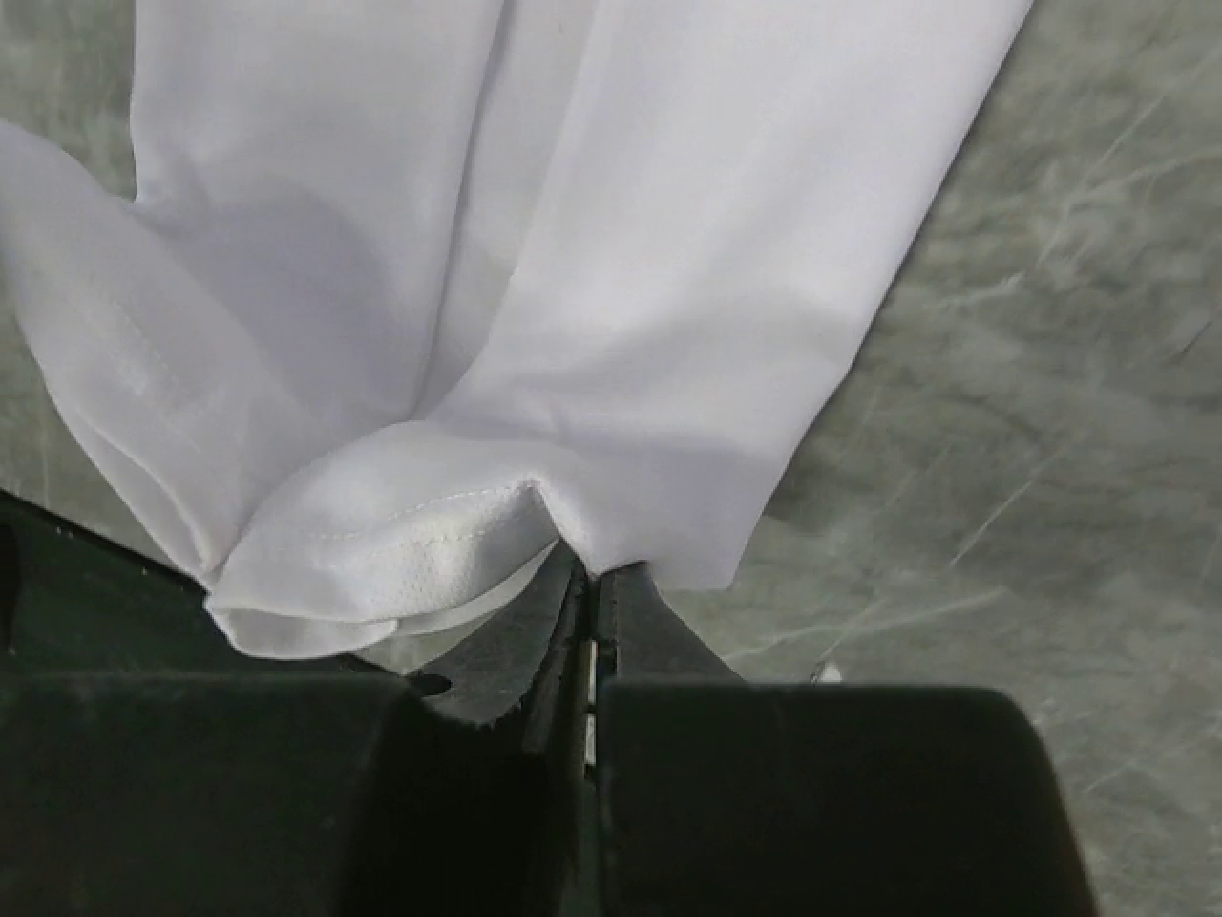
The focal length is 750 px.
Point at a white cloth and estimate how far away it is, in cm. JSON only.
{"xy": [464, 285], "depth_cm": 21.5}
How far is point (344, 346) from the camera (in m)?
0.213
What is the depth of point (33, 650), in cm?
35.0
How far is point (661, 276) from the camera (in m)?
0.192
